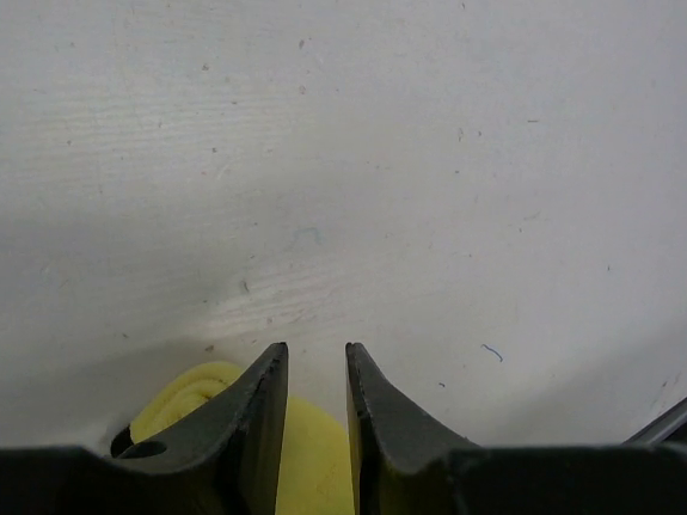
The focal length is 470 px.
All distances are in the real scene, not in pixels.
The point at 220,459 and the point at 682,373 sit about 52.6 centimeters from each other.
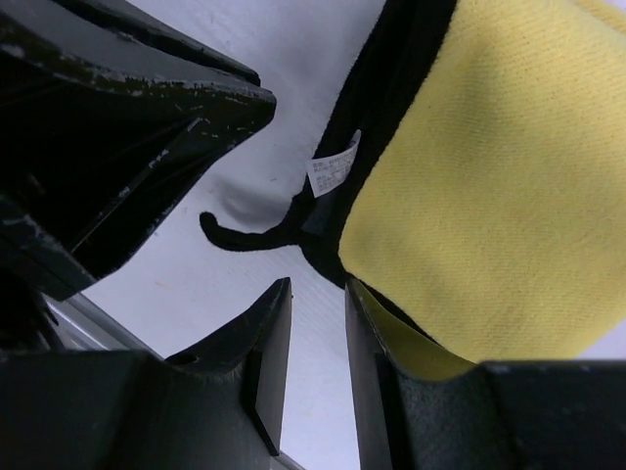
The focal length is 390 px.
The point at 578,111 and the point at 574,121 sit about 0.3 centimeters from each other.
